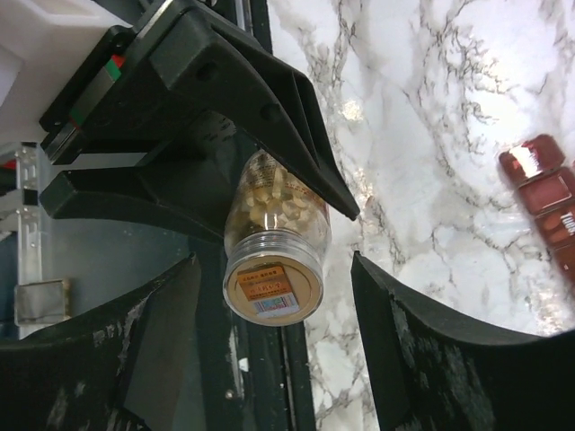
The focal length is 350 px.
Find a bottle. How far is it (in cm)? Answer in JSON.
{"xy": [278, 231], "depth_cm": 13.9}
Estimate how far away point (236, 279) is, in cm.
13.4
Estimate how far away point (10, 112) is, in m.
0.112
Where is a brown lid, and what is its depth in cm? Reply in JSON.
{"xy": [272, 291], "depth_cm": 13.7}
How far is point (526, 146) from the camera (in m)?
0.280
